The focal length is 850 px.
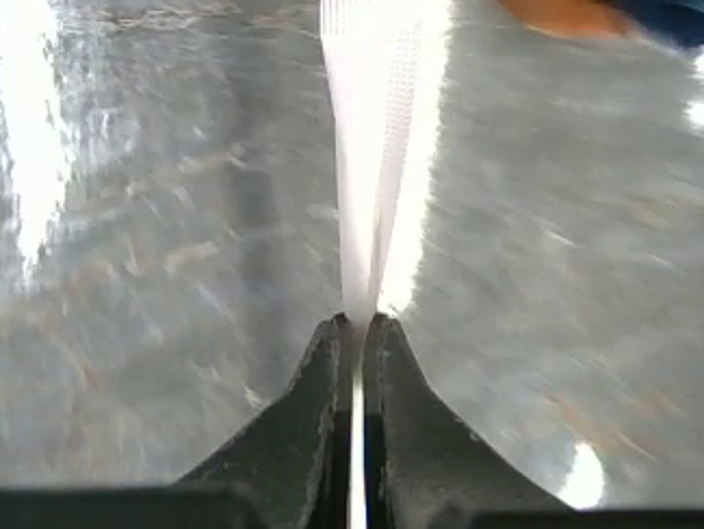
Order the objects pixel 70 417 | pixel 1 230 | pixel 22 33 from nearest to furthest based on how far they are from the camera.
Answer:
pixel 22 33, pixel 1 230, pixel 70 417

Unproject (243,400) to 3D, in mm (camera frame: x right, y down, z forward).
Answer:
(-30, 37, 238)

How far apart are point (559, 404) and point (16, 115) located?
17.3cm

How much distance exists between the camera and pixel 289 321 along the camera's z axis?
0.226 metres

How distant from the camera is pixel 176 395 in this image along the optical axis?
9.18 inches

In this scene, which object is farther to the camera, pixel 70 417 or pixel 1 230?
pixel 70 417

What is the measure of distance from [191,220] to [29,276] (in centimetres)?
4.2

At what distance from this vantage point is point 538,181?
8.50 inches

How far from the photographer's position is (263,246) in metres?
0.213

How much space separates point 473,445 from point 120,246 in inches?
5.36

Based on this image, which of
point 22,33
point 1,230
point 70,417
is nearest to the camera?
point 22,33

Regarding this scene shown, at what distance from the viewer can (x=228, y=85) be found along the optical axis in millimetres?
189

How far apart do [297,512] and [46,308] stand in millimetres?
158

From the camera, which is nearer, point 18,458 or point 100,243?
point 100,243

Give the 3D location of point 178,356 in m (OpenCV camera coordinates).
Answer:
(-0.046, 0.024, 0.227)

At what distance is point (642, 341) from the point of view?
0.252 metres

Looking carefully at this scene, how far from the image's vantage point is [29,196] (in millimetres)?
195

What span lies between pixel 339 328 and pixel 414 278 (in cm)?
8.9

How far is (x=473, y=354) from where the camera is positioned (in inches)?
9.58

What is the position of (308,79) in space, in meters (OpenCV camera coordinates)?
(-0.010, -0.042, 0.191)

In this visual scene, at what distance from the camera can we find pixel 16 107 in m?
0.184

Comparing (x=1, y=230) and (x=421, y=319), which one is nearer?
(x=1, y=230)
